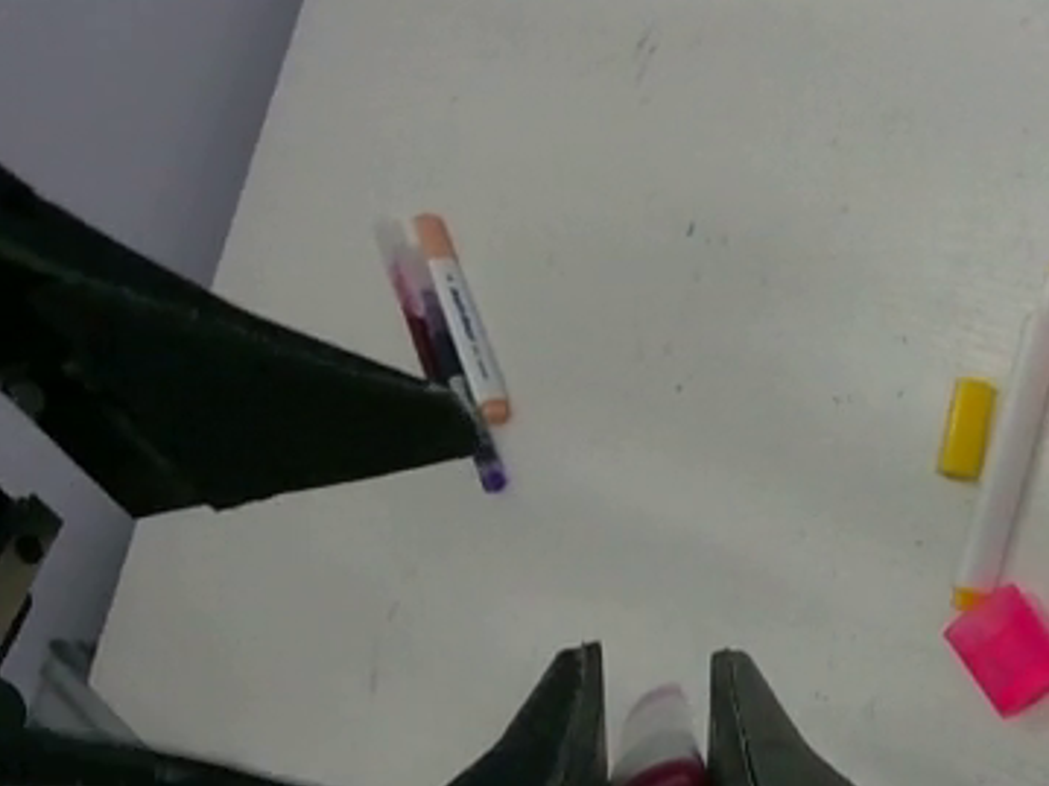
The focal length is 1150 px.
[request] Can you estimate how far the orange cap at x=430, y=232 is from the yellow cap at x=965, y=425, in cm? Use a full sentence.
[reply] The yellow cap at x=965, y=425 and the orange cap at x=430, y=232 are 29.9cm apart.
